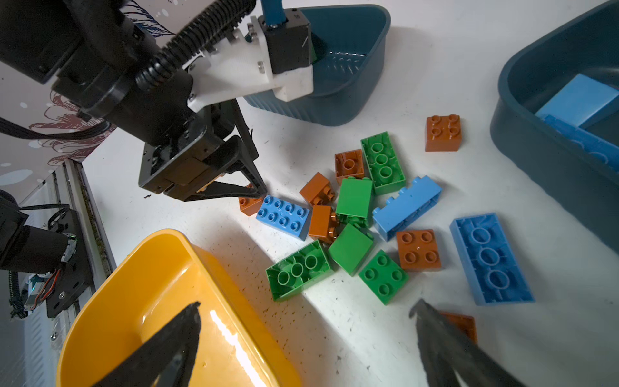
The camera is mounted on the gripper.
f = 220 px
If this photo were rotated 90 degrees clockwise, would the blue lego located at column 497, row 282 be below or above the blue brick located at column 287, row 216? Below
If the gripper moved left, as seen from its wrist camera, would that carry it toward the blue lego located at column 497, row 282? No
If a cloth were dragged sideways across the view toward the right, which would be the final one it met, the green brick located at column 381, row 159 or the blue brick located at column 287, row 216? The green brick
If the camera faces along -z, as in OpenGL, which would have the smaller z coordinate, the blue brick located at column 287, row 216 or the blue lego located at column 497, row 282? The blue brick
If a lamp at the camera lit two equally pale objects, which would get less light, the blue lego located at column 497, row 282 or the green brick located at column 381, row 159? The green brick
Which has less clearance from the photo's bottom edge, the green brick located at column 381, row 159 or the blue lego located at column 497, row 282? The blue lego
